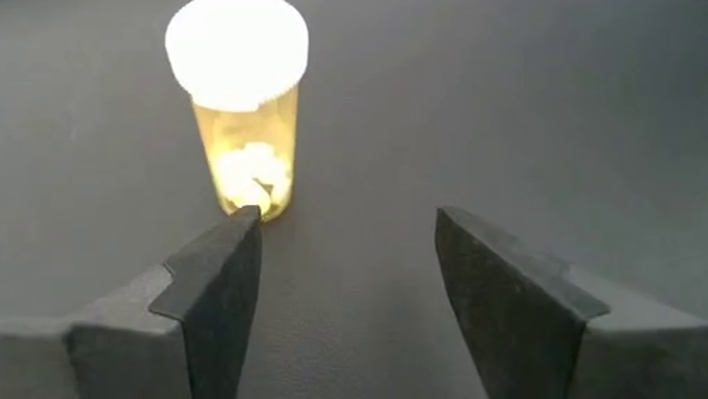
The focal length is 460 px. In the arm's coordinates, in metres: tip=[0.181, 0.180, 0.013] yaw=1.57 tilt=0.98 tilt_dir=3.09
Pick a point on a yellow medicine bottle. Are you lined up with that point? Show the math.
Yellow medicine bottle: pixel (242, 104)
Where the gripper would land if lowered vertically: (330, 266)
Error right in the image ≈ -0.024 m
Error up in the image ≈ 0.014 m
Image right, in the arm's axes = (cos(yaw), sin(yaw)) = (cos(1.57), sin(1.57)) = (0.001, 1.000)
Image up, in the arm's axes = (-sin(yaw), cos(yaw)) = (-1.000, 0.001)
Move = error right · image right + error up · image up = -0.024 · (0.001, 1.000) + 0.014 · (-1.000, 0.001) = (-0.014, -0.024) m
New position = tip + move = (0.181, 0.180) + (-0.014, -0.024) = (0.167, 0.156) m
Length of the move = √((-0.014)² + (-0.024)²) = 0.028 m
Lined up (within 0.02 m)? 0.028 ≥ 0.02, so no
